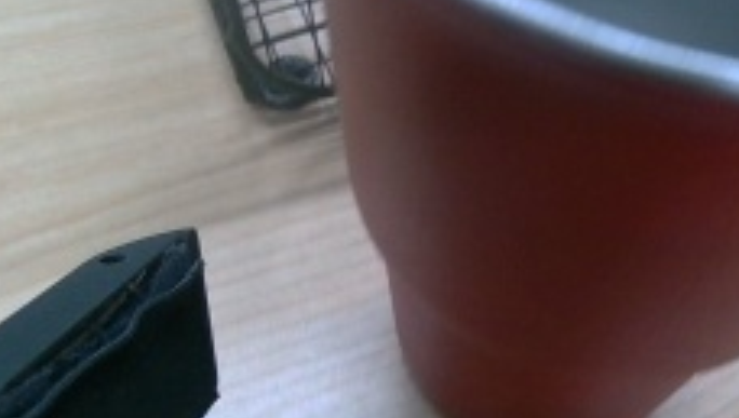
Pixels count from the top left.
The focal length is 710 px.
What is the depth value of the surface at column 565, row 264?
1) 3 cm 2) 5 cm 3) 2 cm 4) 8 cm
4) 8 cm
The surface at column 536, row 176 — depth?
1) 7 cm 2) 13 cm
1) 7 cm
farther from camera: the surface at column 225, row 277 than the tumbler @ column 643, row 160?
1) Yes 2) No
1) Yes
